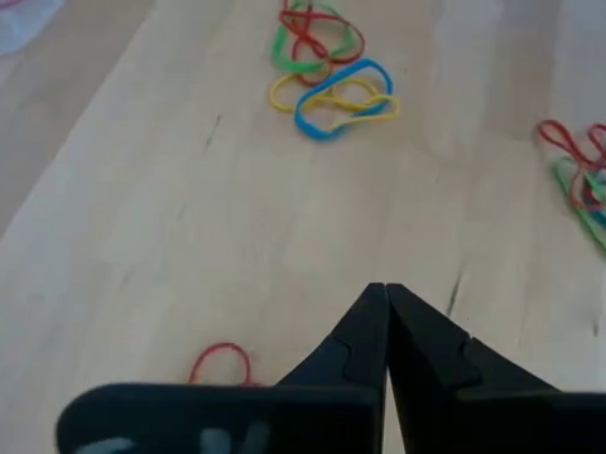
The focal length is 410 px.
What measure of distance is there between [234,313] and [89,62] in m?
0.181

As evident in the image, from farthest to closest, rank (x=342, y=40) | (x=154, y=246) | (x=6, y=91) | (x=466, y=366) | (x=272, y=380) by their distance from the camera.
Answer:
(x=342, y=40)
(x=6, y=91)
(x=154, y=246)
(x=272, y=380)
(x=466, y=366)

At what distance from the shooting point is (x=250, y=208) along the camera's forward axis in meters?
0.234

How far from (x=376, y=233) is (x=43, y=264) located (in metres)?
0.175

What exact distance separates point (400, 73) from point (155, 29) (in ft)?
0.541

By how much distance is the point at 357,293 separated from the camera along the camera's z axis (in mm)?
221

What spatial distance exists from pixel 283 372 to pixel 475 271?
12.2 cm

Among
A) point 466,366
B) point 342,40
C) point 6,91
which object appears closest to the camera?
point 466,366

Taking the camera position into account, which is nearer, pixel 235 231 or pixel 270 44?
pixel 235 231

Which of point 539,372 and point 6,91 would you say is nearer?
point 539,372

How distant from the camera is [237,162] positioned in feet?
0.801

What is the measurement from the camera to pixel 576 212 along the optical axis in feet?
0.820

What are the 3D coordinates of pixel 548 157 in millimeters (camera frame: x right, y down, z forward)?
(166, -48, 264)

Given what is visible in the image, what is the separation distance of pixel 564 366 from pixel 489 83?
7.59 inches

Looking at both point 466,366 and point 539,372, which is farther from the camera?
point 539,372

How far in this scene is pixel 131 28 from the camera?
0.897 ft

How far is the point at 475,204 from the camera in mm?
246

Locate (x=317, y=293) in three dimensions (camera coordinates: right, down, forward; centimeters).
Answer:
(0.8, 3.6, 22.0)

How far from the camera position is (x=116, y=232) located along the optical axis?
0.734ft

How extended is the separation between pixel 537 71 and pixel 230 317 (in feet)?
0.911

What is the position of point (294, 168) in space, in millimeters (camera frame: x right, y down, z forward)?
(-4, -35, 246)

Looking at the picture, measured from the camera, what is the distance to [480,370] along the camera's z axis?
60 millimetres

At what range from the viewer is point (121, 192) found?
0.232 m
